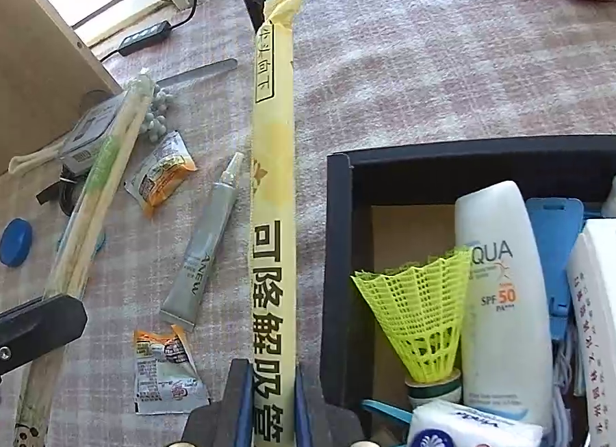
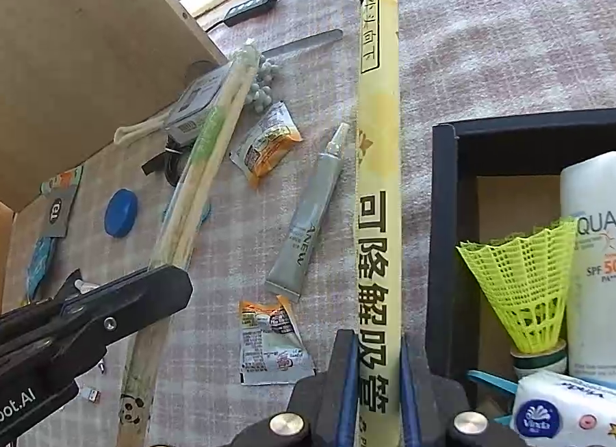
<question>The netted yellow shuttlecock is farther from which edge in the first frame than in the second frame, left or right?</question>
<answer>right</answer>
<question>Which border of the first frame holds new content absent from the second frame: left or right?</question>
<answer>right</answer>
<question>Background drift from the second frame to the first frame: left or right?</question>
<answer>left</answer>
